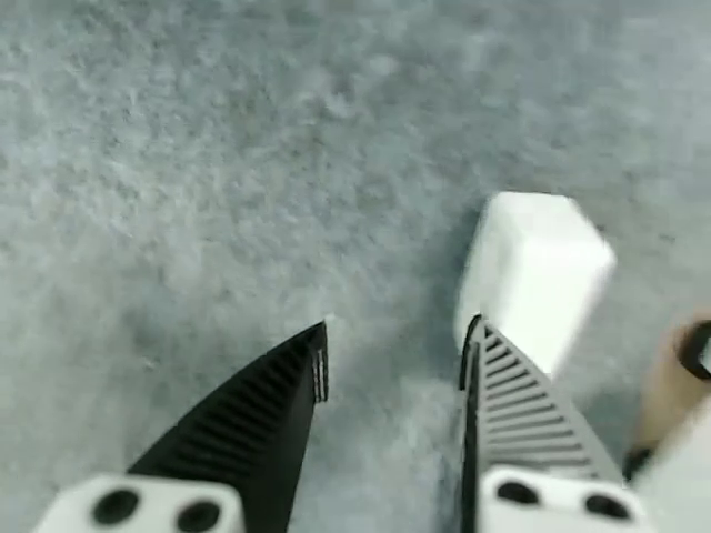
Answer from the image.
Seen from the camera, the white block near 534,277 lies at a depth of 11.1 cm.
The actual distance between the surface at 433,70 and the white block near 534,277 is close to 5.6 cm.
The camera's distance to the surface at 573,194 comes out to 13.5 cm.
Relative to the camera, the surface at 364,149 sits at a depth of 13.4 cm.
